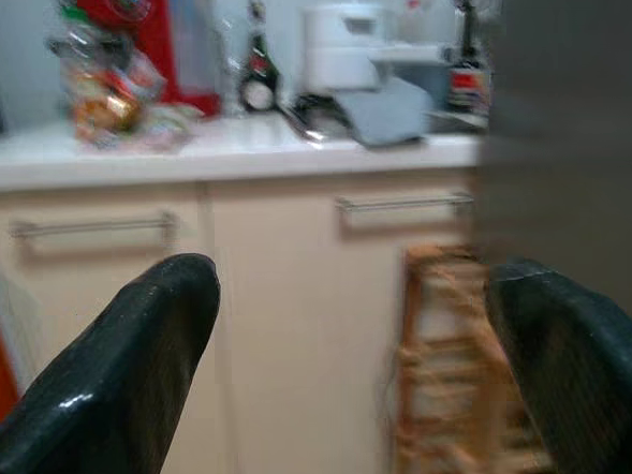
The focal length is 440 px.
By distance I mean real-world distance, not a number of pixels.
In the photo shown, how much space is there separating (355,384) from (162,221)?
0.443 metres

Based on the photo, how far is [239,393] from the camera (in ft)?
2.474

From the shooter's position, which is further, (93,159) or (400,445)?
(400,445)

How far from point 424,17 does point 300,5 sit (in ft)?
0.919

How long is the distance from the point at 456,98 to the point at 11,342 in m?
0.974

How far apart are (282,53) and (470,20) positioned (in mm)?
427

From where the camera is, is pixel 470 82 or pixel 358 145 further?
pixel 470 82

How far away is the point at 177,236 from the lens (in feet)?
2.059

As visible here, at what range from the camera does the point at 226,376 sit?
2.417 ft

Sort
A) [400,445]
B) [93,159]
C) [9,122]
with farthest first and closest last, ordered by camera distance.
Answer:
[9,122] > [400,445] > [93,159]

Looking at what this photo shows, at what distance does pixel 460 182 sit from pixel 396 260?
0.156 m

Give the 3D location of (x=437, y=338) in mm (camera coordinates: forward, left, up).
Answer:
(768, -213, -178)

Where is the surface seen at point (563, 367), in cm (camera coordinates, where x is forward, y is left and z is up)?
(7.4, -4.2, -2.2)

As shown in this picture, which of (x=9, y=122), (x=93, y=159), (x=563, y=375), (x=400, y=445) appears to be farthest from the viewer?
(x=9, y=122)

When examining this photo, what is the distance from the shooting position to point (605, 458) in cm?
6.4

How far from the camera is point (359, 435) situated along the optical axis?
2.802 ft

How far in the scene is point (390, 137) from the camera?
0.615 meters

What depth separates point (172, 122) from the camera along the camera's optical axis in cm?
62.0

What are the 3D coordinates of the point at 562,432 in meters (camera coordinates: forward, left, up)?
(0.074, -0.042, -0.033)

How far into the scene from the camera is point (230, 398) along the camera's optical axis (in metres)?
0.756

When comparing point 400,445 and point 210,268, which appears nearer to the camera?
point 210,268

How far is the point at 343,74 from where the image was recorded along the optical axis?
33.93 inches

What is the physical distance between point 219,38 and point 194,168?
1.525 ft
